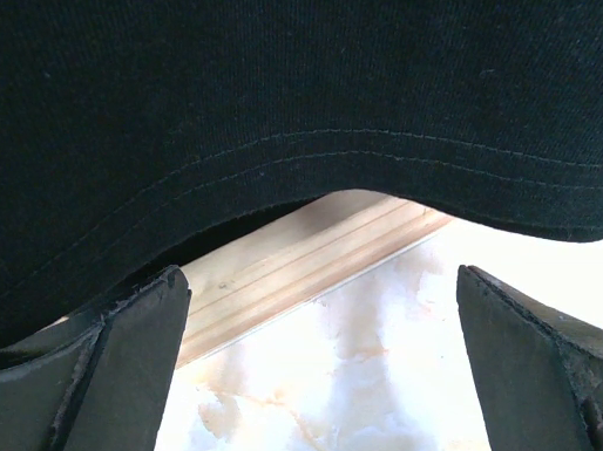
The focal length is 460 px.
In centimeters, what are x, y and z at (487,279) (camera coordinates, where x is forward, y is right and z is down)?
(12.4, 5.1, 1.5)

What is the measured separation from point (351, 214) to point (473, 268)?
0.228 ft

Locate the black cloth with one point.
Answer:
[291,77]

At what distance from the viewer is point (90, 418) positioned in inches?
3.56

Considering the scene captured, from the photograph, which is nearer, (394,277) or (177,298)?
(177,298)

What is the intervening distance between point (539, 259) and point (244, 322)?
5.83 inches

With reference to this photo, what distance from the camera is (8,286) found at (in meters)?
0.086

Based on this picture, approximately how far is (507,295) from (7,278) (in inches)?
4.23

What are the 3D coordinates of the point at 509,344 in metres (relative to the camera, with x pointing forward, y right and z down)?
(0.104, 0.048, 0.028)

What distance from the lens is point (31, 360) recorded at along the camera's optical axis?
77mm

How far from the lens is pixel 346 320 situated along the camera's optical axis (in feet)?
0.731

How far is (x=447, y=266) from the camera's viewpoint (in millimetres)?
230

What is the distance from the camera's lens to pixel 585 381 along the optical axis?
7.3 centimetres

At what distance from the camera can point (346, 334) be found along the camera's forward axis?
218mm

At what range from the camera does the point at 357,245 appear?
21.7 centimetres

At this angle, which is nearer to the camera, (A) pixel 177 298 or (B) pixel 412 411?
(A) pixel 177 298

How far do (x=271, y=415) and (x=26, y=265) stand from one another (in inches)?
5.69

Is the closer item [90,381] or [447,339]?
[90,381]
